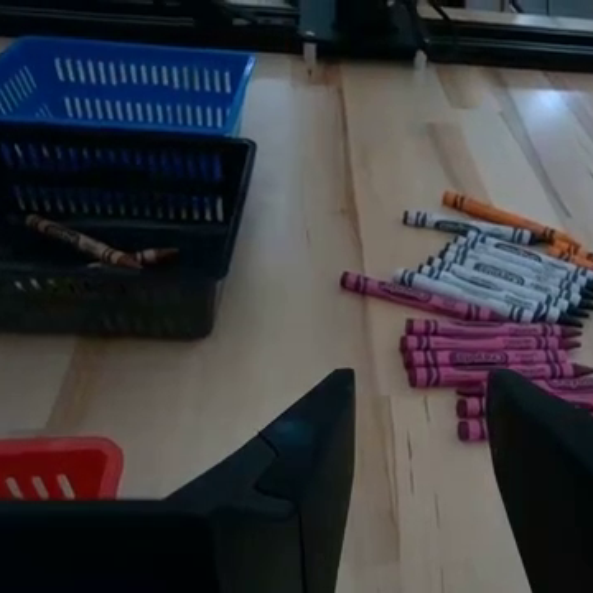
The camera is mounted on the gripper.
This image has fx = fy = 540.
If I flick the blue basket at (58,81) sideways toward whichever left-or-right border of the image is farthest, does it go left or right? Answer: right
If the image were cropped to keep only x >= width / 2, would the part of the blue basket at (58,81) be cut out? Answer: yes
